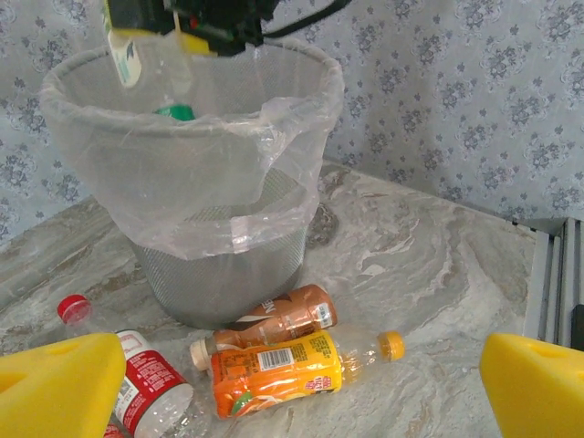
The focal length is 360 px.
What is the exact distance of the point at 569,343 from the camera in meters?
0.441

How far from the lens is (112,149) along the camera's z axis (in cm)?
24.5

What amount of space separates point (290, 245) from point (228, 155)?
0.172 m

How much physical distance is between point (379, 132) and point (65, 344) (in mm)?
723

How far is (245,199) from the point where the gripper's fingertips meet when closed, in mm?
194

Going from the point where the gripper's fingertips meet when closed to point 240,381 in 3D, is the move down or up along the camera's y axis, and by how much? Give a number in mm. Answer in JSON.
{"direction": "down", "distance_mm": 115}

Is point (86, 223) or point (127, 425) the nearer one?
point (127, 425)

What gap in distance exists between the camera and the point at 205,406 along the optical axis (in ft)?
1.210

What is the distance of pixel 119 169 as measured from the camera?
25.4 cm

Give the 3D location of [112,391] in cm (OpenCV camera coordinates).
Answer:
(-4.7, 4.4, 9.0)

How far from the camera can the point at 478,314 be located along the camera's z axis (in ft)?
1.532

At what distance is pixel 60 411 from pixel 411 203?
2.071ft

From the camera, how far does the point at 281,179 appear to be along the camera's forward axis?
1.020ft

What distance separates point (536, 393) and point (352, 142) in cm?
74.4

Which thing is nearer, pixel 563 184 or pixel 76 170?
pixel 76 170

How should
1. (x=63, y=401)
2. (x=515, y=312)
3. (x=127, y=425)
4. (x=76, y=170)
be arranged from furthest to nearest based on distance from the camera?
(x=515, y=312) > (x=127, y=425) > (x=76, y=170) > (x=63, y=401)

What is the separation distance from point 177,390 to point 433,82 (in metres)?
0.613

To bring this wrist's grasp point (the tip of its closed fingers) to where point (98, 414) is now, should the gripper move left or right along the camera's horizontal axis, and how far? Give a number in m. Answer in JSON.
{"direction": "left", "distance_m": 0.048}

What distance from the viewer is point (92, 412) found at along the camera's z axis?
0.082 m

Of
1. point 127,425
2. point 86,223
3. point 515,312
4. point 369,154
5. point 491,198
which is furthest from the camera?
point 369,154

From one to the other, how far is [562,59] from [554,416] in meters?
0.627

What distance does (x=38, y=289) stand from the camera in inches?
18.77

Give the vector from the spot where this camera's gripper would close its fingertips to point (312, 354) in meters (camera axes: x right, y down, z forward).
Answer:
(0.015, 0.098, 0.260)

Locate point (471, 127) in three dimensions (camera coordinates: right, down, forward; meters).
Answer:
(0.313, -0.165, 0.636)

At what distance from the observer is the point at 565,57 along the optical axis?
0.515 meters

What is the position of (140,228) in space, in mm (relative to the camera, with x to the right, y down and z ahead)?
(-122, 7, 279)

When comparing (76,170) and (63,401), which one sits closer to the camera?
(63,401)
